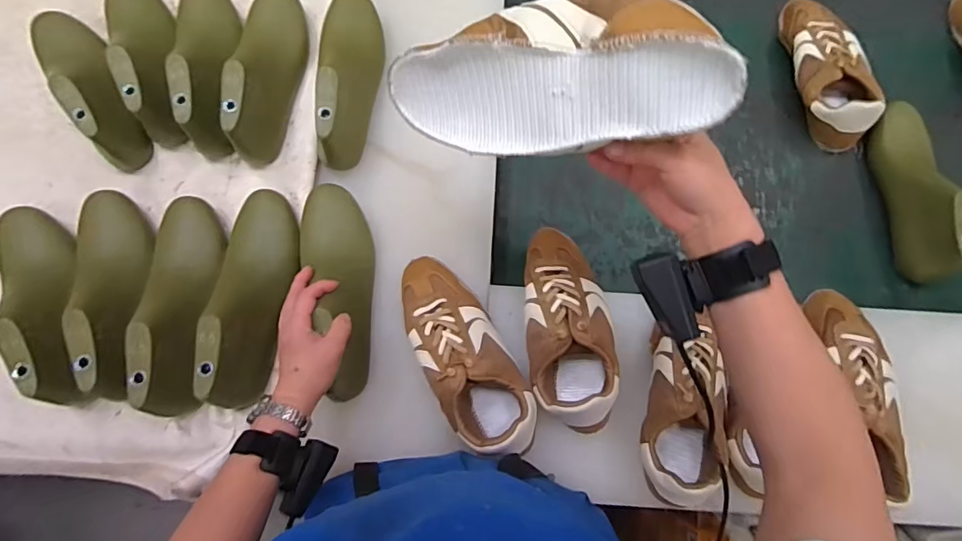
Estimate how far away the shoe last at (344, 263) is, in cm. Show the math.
Edges: (325, 183), (359, 394)
Physical size across the line of sight ≈ 24.6 cm
Size in the image = √((359 − 325)² + (394 − 183)²) = 214 px
Focal length ≈ 510 px
Distance = focal length × physical size ÷ size in the image = 510 × 24.6 ÷ 214 = 58.6 cm
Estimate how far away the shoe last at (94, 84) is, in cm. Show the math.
Edges: (50, 10), (126, 172)
Physical size across the line of sight ≈ 22.9 cm
Size in the image = √((126 − 50)² + (172 − 10)²) = 179 px
Distance = focal length × physical size ÷ size in the image = 510 × 22.9 ÷ 179 = 65.2 cm
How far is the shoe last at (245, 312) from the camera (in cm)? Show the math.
Edges: (276, 191), (219, 406)
Physical size across the line of sight ≈ 25.2 cm
Size in the image = √((276 − 219)² + (406 − 191)²) = 222 px
Distance = focal length × physical size ÷ size in the image = 510 × 25.2 ÷ 222 = 57.9 cm
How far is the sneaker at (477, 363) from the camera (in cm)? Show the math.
Edges: (411, 261), (521, 454)
Physical size across the line of sight ≈ 25.1 cm
Size in the image = √((521 − 411)² + (454 − 261)²) = 222 px
Distance = focal length × physical size ÷ size in the image = 510 × 25.1 ÷ 222 = 57.7 cm
